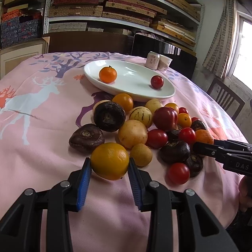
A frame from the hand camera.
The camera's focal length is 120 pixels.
Question: Width of the yellow-orange citrus located at <109, 161> please. Use cm. Digits only.
Answer: 3.6

